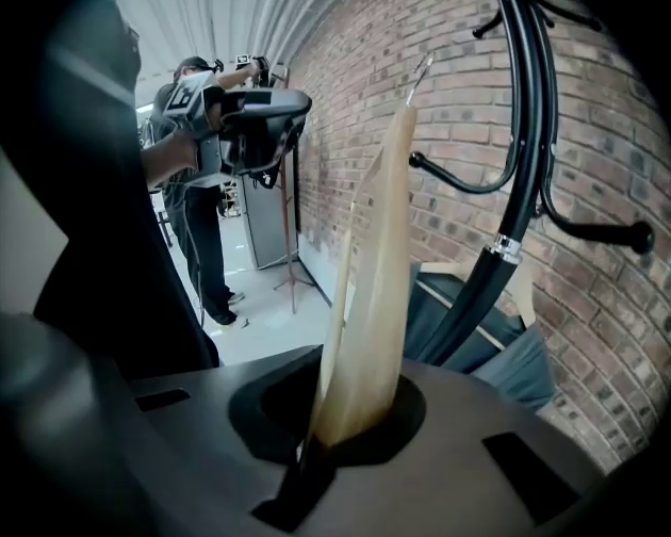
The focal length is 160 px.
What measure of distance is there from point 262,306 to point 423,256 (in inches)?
49.95

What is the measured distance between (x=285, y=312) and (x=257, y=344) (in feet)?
1.144

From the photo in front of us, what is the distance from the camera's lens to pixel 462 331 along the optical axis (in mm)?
204

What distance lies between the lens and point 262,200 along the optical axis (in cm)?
142.7

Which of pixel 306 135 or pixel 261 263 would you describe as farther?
pixel 261 263

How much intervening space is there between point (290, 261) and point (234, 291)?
2.254ft

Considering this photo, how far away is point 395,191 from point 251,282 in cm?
173.8

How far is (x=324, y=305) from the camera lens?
1.370m

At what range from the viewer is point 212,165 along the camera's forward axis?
0.145 m

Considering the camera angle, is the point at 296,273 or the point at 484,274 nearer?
the point at 484,274

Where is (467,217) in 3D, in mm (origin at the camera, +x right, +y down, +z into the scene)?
(387, -147, 384)

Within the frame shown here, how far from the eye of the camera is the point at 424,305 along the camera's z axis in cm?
36.7

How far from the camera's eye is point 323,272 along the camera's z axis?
4.642ft

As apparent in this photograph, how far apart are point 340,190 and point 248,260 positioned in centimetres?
154.0

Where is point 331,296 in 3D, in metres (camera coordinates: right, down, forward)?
(-0.031, 0.235, 1.323)

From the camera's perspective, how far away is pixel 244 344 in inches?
38.62

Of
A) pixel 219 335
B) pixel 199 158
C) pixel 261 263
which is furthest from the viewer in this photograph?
pixel 261 263

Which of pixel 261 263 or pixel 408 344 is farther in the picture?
pixel 261 263

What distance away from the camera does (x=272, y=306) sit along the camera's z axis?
1.315m

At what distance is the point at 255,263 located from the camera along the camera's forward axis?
1692 mm

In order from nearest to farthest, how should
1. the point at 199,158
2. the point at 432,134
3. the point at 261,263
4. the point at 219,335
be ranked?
the point at 199,158 → the point at 432,134 → the point at 219,335 → the point at 261,263

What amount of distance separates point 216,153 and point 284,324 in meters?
1.201

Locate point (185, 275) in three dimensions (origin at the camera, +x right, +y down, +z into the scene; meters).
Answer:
(-1.781, 0.090, 1.502)
